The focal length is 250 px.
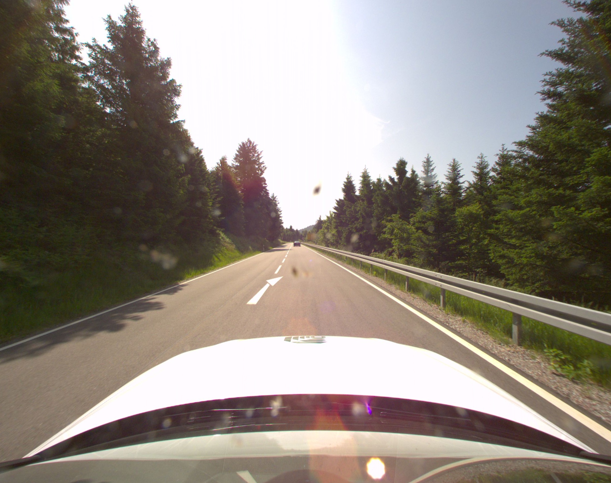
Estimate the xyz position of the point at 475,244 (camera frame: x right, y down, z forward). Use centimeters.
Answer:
(1460, 23, 2211)

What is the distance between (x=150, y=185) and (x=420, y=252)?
18696 millimetres

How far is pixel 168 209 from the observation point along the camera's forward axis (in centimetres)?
1571

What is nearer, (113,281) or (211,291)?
(211,291)

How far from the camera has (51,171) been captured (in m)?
10.6

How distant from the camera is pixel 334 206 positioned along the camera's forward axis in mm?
46738

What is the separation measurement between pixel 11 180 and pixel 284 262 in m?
13.7

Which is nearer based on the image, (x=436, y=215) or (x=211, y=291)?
(x=211, y=291)

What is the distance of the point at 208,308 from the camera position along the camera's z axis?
5962mm

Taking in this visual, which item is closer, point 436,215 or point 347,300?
point 347,300

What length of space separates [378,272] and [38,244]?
42.0 ft

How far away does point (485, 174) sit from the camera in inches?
1026

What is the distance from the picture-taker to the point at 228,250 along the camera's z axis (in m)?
28.2

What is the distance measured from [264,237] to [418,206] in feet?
172

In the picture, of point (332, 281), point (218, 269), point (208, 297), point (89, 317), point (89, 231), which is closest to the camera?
point (89, 317)

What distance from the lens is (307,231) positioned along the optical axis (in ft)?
255

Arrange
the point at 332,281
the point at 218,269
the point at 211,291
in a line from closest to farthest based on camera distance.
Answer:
the point at 211,291 → the point at 332,281 → the point at 218,269

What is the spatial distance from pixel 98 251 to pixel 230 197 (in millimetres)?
32212

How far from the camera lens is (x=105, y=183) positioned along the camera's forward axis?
1233cm

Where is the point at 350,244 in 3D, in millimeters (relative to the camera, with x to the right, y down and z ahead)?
(6535, 429, 37372)

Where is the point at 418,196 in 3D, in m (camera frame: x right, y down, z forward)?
(12.82, -5.11, 29.25)

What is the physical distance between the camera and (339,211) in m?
45.3

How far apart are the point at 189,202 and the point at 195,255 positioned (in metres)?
5.13
